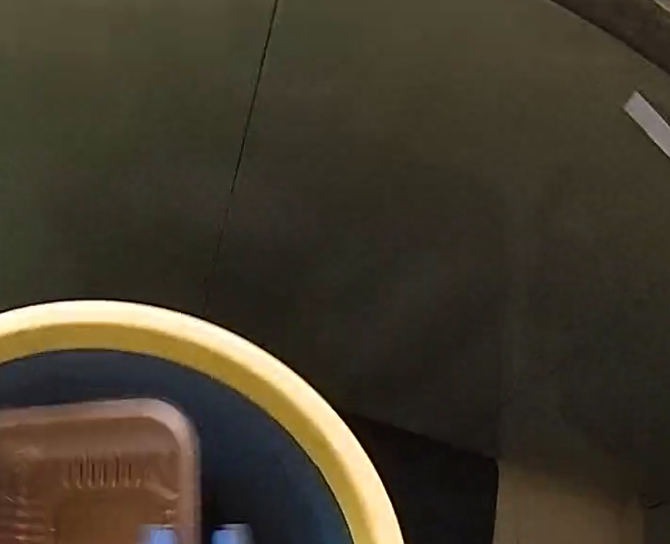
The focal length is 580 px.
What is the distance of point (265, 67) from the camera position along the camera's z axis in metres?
0.391

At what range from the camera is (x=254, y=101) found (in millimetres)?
418

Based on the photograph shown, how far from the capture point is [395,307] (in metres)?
0.608

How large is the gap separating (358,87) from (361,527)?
0.971 ft

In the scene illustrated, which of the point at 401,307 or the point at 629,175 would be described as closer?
the point at 629,175

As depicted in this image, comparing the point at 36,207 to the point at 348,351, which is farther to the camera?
the point at 348,351

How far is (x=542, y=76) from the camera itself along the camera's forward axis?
359 mm

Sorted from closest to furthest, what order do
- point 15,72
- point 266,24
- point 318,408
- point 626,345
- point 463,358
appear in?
1. point 318,408
2. point 266,24
3. point 15,72
4. point 626,345
5. point 463,358

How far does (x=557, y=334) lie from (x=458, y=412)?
0.804 feet

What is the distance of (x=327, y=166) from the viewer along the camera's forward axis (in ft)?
1.512

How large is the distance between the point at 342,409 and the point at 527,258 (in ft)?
1.416

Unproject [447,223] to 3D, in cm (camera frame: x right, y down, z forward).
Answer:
(9.7, -4.4, 49.2)

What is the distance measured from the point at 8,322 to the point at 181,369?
71 mm

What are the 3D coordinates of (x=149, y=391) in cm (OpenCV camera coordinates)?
(-7.8, 4.9, 23.1)

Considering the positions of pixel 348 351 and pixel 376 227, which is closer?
pixel 376 227

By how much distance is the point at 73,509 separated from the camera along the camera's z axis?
0.209m

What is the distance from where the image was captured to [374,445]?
89.0 centimetres

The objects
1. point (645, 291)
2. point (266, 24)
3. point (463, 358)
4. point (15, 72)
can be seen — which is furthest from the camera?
point (463, 358)

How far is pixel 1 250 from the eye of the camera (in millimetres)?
621

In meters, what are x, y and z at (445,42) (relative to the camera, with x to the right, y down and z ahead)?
(0.077, -0.150, 0.355)

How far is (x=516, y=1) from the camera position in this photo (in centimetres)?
31.9

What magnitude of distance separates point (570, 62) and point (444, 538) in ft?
2.478

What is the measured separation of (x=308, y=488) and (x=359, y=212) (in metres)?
0.310
